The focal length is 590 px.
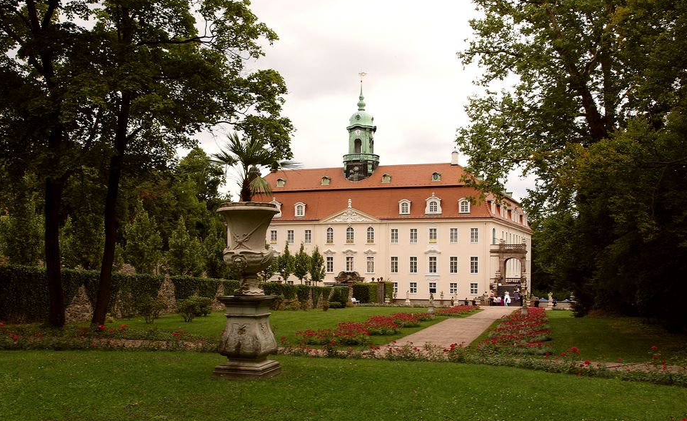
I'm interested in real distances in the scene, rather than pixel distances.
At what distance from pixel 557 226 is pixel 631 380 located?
39.4 feet

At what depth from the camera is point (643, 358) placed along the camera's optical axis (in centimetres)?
1234

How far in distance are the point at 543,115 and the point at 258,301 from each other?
1382 centimetres

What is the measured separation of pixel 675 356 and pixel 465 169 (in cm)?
999

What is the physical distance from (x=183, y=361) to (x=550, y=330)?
12.6 meters

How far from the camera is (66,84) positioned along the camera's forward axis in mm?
13015

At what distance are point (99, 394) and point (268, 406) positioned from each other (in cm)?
227

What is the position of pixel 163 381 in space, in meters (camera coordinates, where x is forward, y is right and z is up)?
(8.42, -2.57, -2.44)

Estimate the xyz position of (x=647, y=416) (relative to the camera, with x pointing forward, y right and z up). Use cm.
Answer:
(689, 355, -241)

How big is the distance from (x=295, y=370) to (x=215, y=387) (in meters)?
1.71

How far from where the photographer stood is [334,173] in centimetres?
6238

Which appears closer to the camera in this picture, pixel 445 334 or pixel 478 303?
pixel 445 334

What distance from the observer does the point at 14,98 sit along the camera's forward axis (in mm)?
12952

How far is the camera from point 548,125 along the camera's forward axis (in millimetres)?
19819

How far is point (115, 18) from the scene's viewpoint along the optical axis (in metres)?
15.1

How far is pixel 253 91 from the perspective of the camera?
16.6 meters

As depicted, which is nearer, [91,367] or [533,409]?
[533,409]

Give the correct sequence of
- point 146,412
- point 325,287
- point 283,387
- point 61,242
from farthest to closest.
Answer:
point 325,287 > point 61,242 > point 283,387 > point 146,412

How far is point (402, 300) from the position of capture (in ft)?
181

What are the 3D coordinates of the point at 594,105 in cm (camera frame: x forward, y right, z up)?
(1865, 794, 332)

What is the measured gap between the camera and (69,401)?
7233mm

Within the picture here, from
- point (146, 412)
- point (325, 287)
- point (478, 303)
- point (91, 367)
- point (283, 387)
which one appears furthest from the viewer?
point (478, 303)
